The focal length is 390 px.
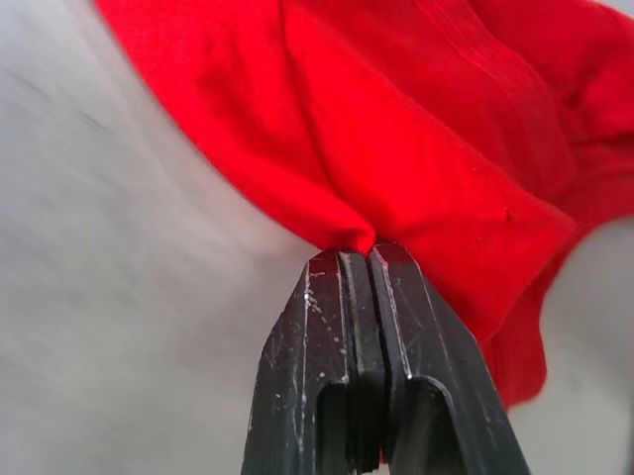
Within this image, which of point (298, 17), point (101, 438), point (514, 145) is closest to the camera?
point (101, 438)

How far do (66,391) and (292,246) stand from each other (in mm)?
54

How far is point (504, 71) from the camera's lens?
13.2 centimetres

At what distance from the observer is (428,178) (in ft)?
0.310

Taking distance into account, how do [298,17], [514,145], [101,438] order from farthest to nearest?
1. [514,145]
2. [298,17]
3. [101,438]

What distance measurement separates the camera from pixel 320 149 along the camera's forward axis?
97 mm

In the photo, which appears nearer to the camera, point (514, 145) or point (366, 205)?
point (366, 205)

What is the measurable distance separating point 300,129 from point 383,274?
0.147ft

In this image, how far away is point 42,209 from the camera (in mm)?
76

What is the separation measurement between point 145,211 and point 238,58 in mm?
42

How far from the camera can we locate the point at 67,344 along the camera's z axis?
74 millimetres

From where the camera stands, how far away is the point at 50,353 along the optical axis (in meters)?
0.073

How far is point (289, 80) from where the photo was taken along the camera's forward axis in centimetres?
9.7

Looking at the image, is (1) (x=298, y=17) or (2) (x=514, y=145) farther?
(2) (x=514, y=145)

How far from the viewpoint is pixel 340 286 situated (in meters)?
0.069

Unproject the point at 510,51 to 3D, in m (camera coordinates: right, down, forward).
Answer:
(0.070, -0.067, 0.140)

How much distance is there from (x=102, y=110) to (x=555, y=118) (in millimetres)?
147

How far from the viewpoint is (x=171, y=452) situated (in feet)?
0.235

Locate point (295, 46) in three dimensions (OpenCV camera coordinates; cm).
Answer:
(-0.5, -4.8, 9.7)

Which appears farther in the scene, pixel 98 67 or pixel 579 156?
pixel 579 156

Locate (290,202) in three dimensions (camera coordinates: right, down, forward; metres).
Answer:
(-0.006, -0.008, 0.092)

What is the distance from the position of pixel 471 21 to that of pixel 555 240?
0.084 meters
